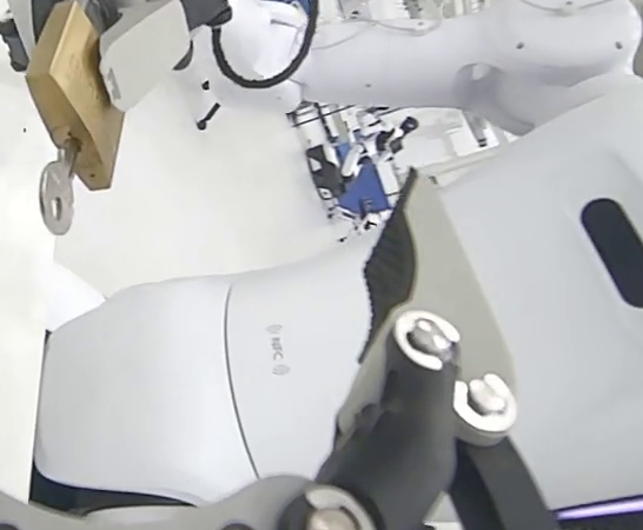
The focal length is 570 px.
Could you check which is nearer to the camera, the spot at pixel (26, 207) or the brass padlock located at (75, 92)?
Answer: The brass padlock located at (75, 92).
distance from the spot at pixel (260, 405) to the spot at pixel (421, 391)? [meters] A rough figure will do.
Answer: Around 0.38 m.
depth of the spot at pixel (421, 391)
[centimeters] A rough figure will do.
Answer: Around 9 cm.
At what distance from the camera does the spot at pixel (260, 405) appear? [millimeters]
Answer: Around 447 mm.
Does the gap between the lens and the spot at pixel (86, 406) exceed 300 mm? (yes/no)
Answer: Yes.
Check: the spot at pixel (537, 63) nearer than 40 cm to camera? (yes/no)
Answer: No.
